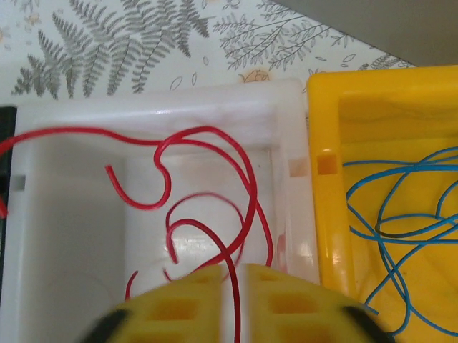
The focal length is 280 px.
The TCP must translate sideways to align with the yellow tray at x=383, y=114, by 64 mm right.
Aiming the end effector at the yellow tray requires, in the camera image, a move up.
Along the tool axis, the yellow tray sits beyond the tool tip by 46 mm.
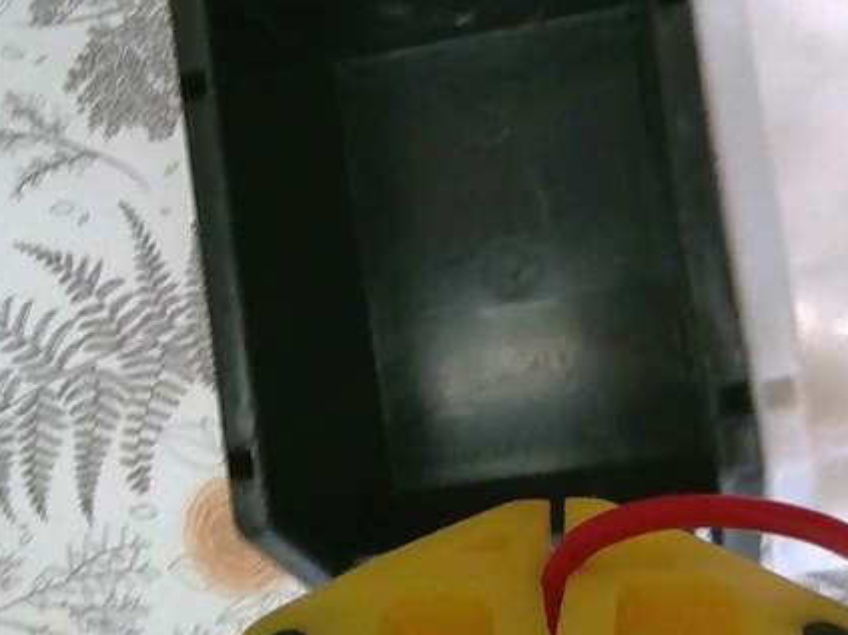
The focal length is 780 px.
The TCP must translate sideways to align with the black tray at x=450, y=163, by 31 mm left.
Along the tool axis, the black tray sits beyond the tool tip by 169 mm.
